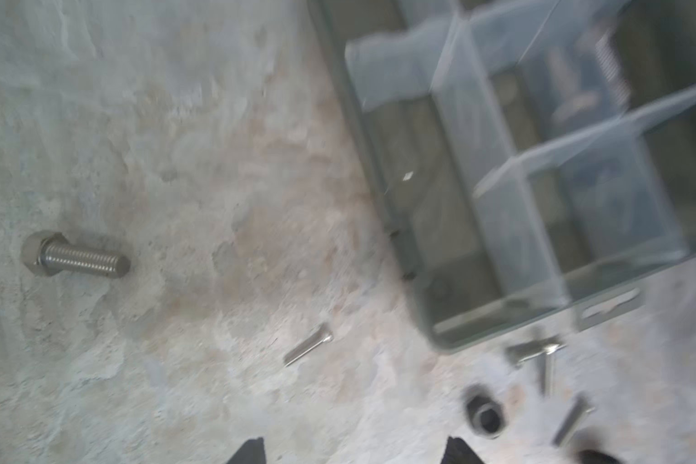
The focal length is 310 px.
1. Sideways bump of the thin screw at (583,407) with the gripper: trailing edge is left or right, camera view?
left
2. Which way, leftward or rightward in the camera's view, must the thin screw at (583,407) be slid to knock into the thick bolt at (49,256)?
leftward
